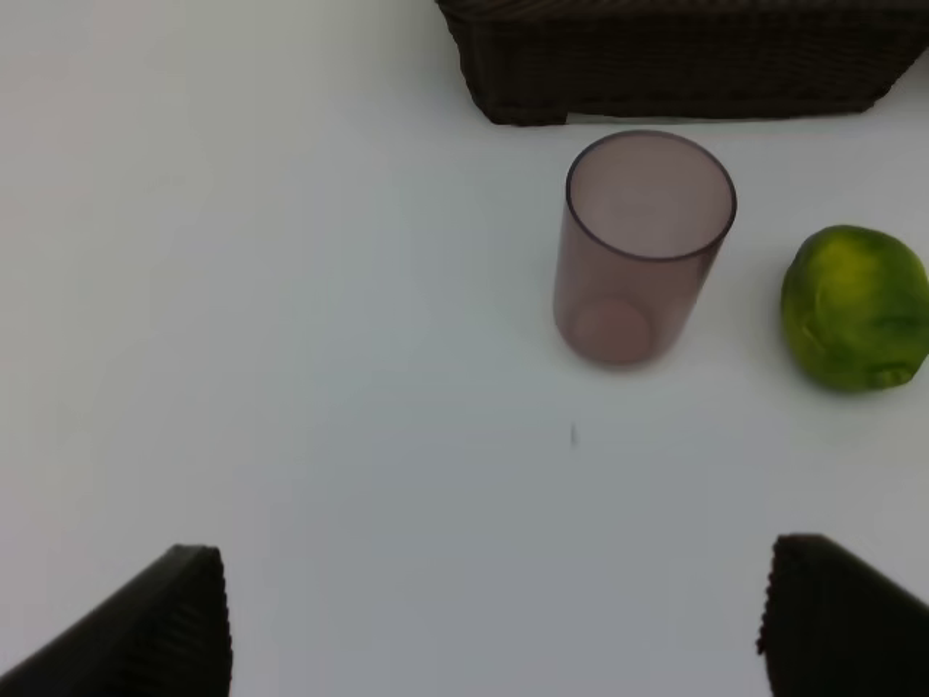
**In a left-right mirrored copy of the photo, which side of the green fruit @ 857,286 is the mauve cup @ 649,211 on, left or right? Format: JSON**
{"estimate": "right"}

**Suppose the mauve cup @ 649,211 gets nudged to the right in the picture; would it end up more centred? Format: JSON**
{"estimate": "no"}

**To drop the green fruit @ 857,286 out of the shot soonest, which way should the camera pan, left or right? Format: JSON**
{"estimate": "left"}

